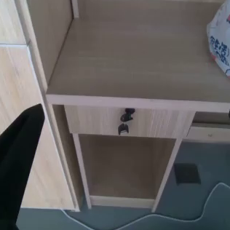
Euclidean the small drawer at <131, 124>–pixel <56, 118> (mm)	183
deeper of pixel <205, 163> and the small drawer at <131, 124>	pixel <205, 163>
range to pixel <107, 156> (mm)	1095
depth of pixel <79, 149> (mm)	704
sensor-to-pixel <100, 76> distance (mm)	538
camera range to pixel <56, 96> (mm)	501
